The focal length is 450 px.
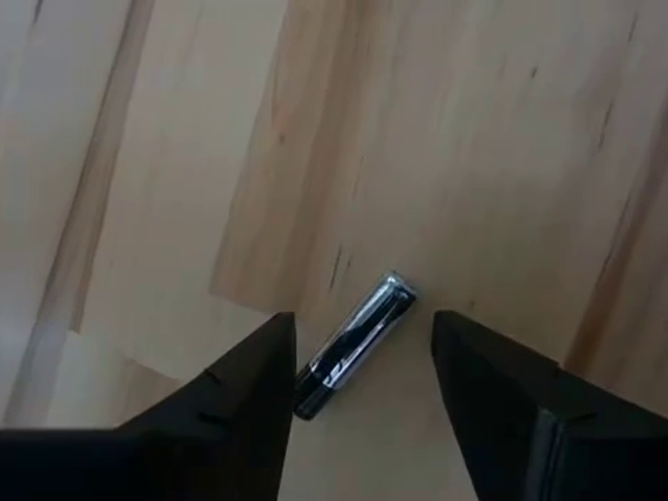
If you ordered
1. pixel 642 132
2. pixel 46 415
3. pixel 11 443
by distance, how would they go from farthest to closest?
pixel 46 415 > pixel 642 132 > pixel 11 443

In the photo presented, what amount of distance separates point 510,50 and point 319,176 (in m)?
0.05

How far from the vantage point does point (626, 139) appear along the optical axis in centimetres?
10.0

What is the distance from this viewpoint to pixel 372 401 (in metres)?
0.12

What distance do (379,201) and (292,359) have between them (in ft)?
0.15

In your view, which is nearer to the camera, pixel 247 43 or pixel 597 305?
pixel 597 305

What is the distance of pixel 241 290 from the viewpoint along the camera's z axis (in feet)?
0.41

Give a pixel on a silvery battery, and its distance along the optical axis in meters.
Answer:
[355, 345], 0.114 meters

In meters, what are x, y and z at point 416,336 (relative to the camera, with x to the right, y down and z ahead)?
(0.020, 0.021, 0.112)

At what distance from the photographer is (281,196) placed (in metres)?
0.12

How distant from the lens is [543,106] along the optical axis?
0.10 meters

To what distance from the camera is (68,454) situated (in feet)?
0.11

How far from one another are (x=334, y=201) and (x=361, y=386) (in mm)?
48

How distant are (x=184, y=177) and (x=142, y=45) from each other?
43 millimetres

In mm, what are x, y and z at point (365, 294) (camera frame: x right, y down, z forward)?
(8, 11, 116)

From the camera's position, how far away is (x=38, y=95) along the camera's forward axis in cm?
14.7

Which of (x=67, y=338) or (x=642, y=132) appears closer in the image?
(x=642, y=132)

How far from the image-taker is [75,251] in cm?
14.3
